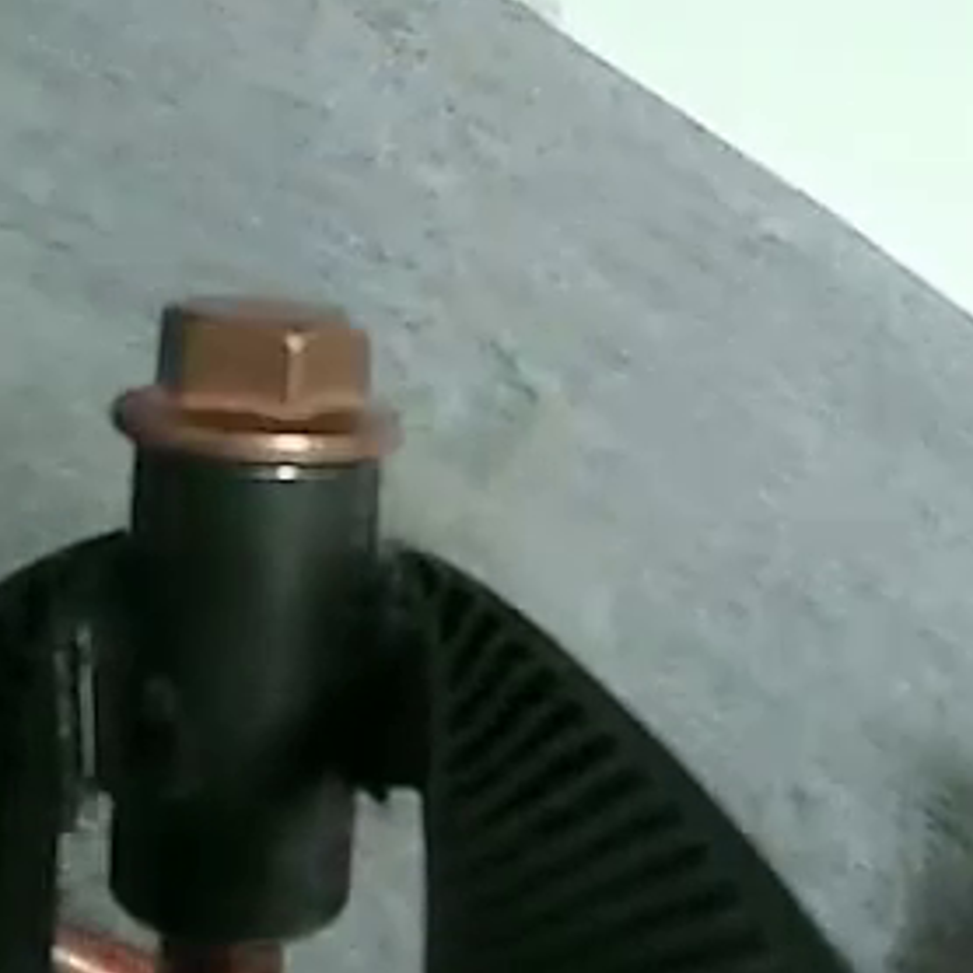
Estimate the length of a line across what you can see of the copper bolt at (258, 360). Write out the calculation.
True size ≈ 1.2 cm
Opposite edges: (253, 463), (262, 302)
Apparent size = √((262 - 253)² + (463 - 302)²) = 161 px
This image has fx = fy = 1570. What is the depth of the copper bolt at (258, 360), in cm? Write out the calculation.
Distance = focal length × true size / apparent size = 1570 × 1.2 / 161 = 11.7 cm
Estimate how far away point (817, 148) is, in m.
0.46
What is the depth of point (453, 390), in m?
0.33
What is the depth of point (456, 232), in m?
0.37
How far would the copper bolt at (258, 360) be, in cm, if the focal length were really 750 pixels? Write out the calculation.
Distance = focal length × true size / apparent size = 750 × 1.2 / 161 = 5.6 cm
